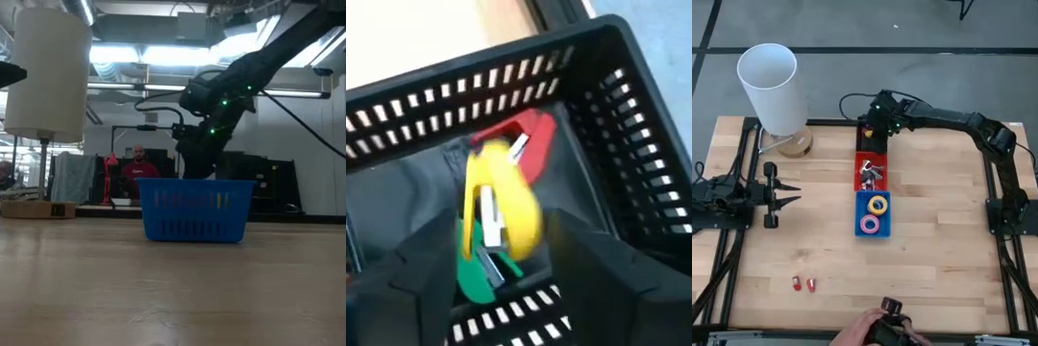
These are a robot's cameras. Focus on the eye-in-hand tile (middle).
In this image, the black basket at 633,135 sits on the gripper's right.
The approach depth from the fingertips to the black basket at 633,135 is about 0.05 metres.
